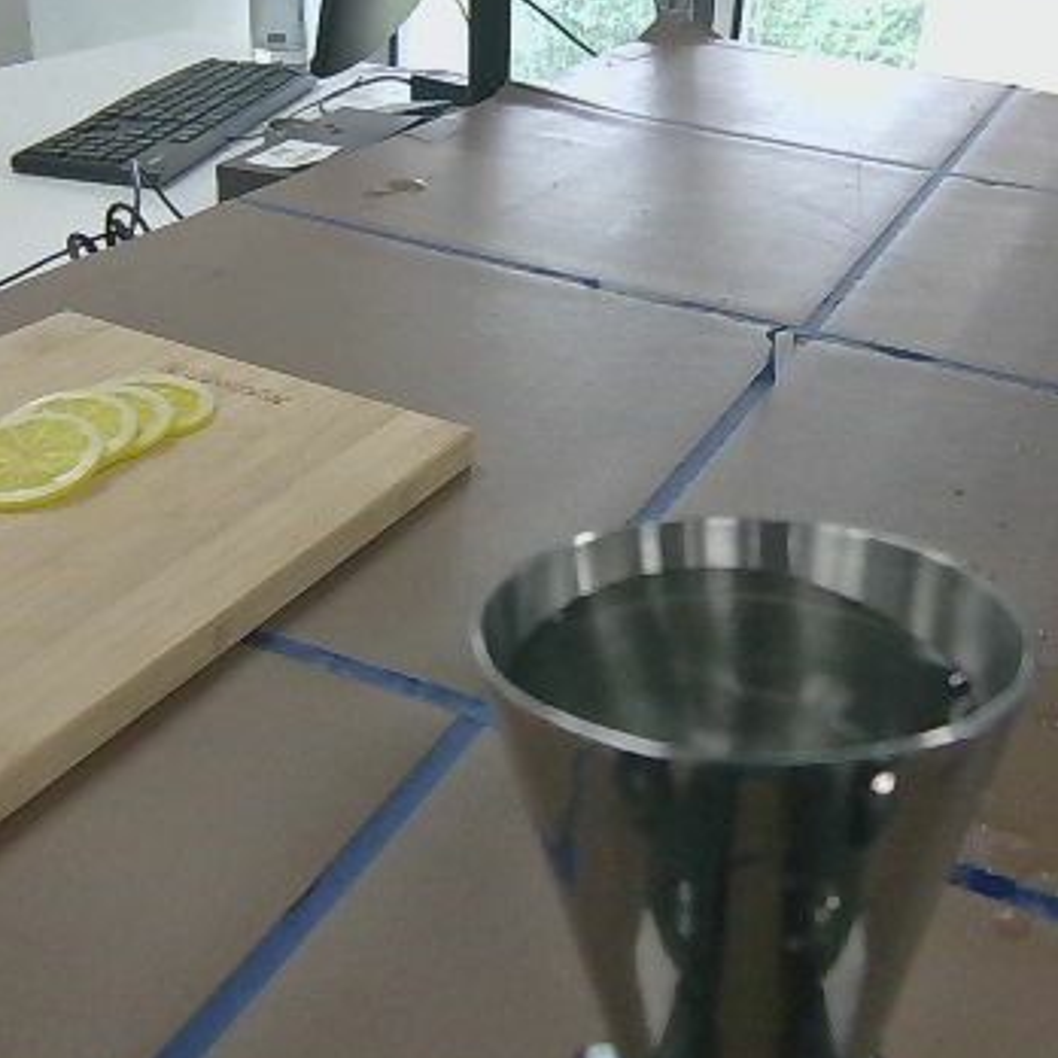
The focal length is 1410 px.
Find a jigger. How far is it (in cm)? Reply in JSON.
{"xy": [758, 709], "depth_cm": 13.8}
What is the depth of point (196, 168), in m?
1.310
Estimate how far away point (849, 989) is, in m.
0.116
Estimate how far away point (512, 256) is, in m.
0.891
